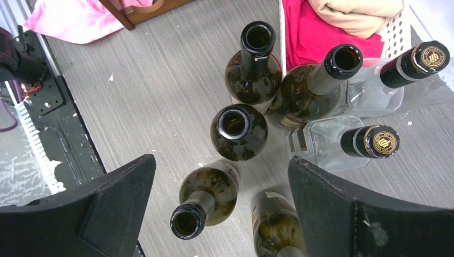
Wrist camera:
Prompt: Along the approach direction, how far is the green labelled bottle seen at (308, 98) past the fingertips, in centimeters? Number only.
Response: 12.3

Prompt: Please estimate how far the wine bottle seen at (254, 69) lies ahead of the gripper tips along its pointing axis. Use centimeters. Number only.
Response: 11.5

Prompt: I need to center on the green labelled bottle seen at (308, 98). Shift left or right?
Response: right

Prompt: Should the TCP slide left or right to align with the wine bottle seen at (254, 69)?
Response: right

